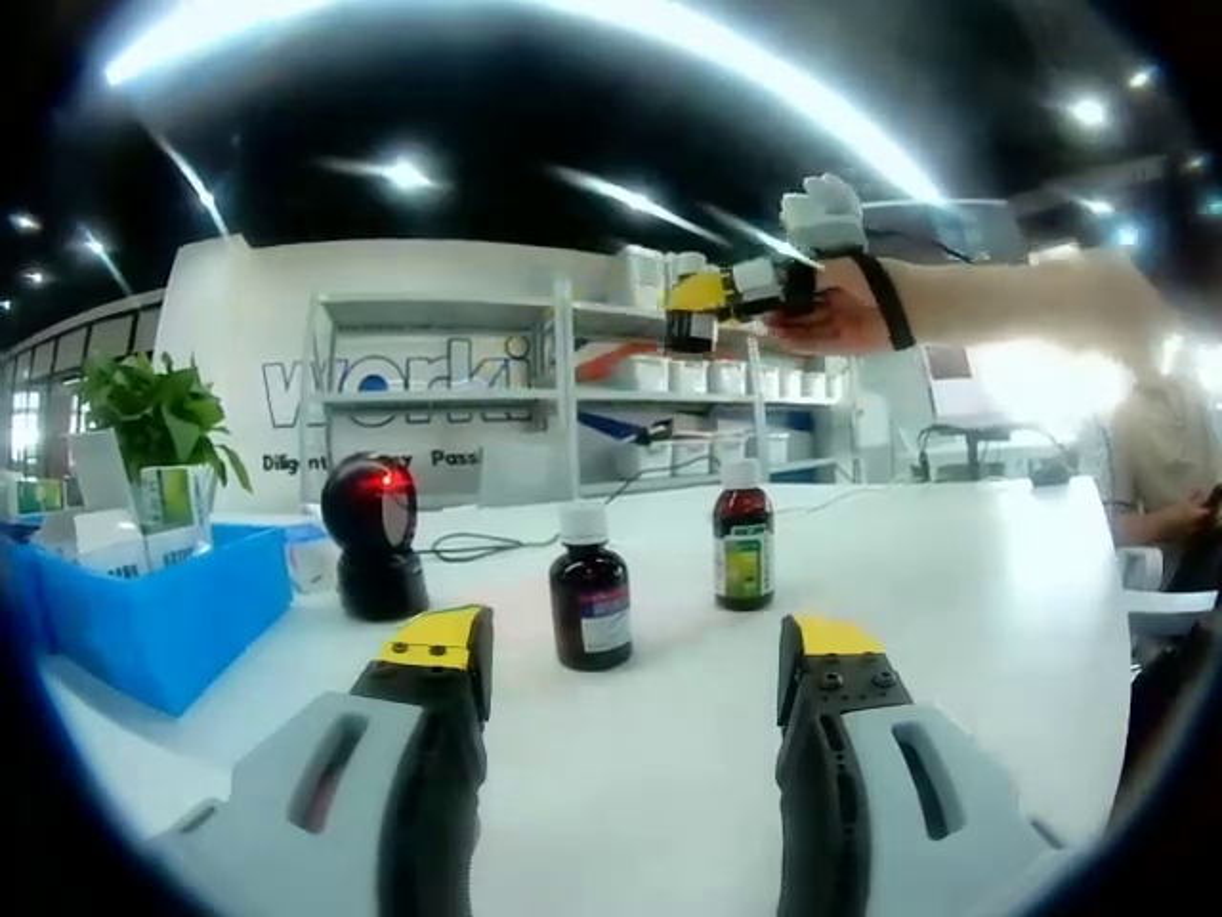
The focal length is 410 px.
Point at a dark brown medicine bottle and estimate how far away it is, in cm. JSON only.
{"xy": [587, 577], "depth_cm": 21.5}
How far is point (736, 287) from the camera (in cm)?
29.1
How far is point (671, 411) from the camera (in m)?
1.82
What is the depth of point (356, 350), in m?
1.36
